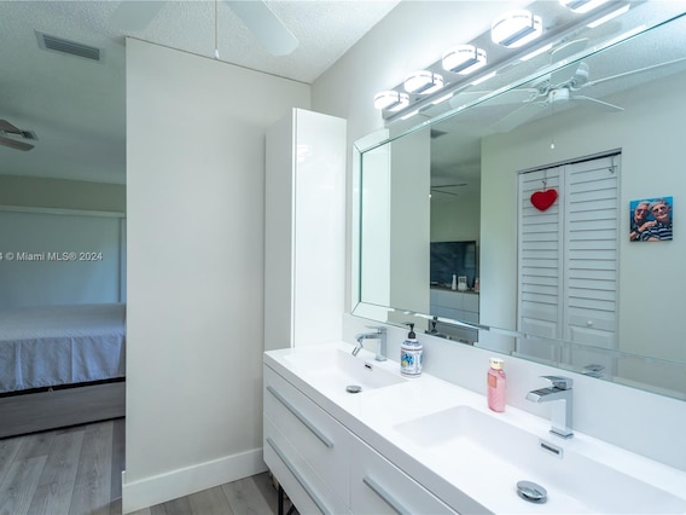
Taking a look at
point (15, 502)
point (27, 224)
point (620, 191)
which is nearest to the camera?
point (620, 191)

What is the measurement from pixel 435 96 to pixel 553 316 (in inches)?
38.3

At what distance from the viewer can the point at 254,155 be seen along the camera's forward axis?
2.22 meters

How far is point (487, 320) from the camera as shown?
131cm

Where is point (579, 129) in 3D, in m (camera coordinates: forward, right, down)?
(1.06, 0.68, -0.37)

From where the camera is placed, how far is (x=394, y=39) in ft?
5.63

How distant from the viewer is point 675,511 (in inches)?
29.0

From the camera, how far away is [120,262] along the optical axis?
17.7 feet

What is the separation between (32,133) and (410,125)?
3551 millimetres

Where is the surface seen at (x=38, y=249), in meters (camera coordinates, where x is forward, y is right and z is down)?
(4.77, -4.07, -0.10)

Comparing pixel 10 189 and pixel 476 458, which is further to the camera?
pixel 10 189

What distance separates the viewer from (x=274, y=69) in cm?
222

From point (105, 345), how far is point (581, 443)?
10.8 ft

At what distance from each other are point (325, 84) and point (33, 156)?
376 cm

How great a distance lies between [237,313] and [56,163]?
12.5 feet

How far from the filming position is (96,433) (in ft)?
9.03

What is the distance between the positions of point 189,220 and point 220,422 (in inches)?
47.2

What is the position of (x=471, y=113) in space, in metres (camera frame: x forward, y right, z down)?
(1.38, 0.48, -0.54)

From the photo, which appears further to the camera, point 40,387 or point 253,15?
point 40,387

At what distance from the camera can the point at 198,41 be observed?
1.92 meters

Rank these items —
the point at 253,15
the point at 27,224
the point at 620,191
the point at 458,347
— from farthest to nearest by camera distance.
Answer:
the point at 27,224, the point at 458,347, the point at 253,15, the point at 620,191

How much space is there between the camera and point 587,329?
3.39 ft

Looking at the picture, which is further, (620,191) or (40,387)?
(40,387)
